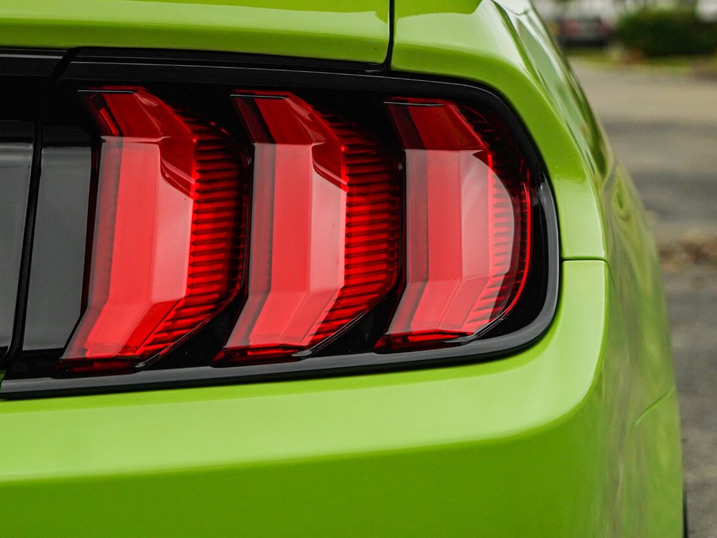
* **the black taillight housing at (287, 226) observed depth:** 1195 mm
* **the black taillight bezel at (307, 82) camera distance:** 1171 mm
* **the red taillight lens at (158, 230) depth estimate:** 1191 mm
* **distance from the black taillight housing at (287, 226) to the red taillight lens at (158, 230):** 108 mm
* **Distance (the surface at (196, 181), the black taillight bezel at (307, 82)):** 127 mm
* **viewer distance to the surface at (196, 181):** 1198 mm
